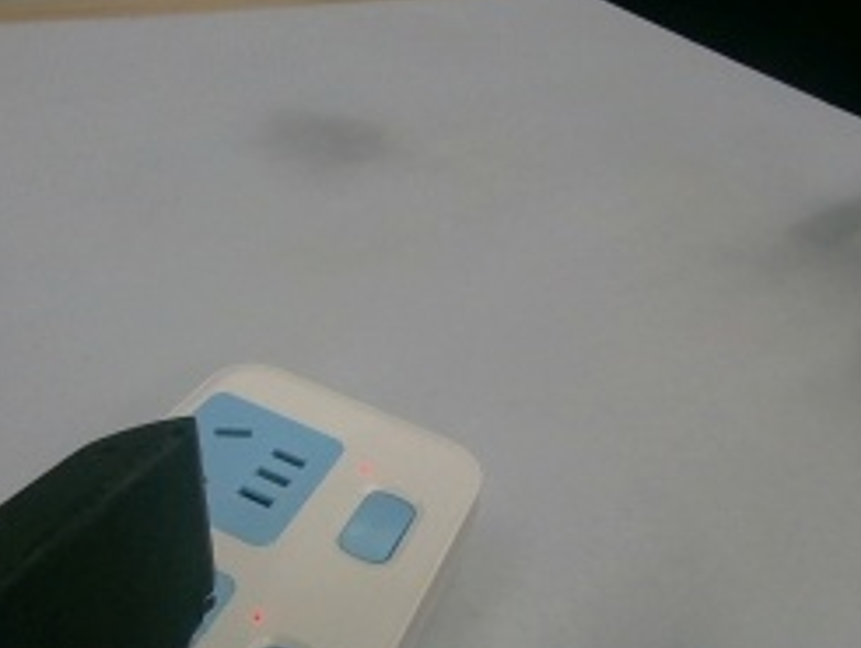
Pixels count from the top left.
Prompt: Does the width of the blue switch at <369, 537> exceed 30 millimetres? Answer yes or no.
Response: no

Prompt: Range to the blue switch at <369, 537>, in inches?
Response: approx. 6.2 inches

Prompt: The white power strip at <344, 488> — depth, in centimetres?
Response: approx. 16.6 centimetres

